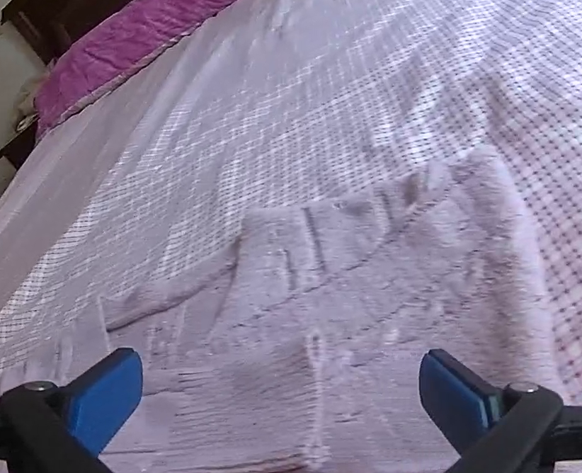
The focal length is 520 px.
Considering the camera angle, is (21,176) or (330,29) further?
(21,176)

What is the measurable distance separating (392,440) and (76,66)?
164.2 cm

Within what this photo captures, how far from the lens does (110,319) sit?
0.40 meters

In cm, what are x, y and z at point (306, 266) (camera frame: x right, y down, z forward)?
(0.9, 1.8, 31.1)

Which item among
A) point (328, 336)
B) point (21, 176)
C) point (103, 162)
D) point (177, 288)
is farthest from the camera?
point (21, 176)

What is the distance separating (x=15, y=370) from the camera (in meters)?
0.41

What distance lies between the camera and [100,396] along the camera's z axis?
0.357 ft

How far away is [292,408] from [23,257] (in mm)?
646

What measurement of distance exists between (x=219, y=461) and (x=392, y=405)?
7.9 centimetres

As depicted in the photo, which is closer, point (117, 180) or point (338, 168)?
point (338, 168)

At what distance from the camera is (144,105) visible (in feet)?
3.41

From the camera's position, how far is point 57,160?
1190mm

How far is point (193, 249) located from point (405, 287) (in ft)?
0.71

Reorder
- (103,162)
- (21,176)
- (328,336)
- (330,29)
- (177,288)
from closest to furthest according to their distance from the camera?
(328,336), (177,288), (330,29), (103,162), (21,176)

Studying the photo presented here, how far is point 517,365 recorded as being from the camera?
17.4cm

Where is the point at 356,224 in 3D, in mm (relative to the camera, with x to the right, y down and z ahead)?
(39, -7, 311)

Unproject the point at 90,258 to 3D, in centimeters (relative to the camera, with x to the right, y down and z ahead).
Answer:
(-21.1, 2.4, 53.1)

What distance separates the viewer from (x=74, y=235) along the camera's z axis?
1.970 feet

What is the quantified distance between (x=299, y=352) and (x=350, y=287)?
0.05 metres

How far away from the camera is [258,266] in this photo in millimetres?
332

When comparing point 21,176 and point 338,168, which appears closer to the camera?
point 338,168

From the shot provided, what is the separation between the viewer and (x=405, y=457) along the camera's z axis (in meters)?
0.17

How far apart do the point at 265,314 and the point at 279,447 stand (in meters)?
0.10
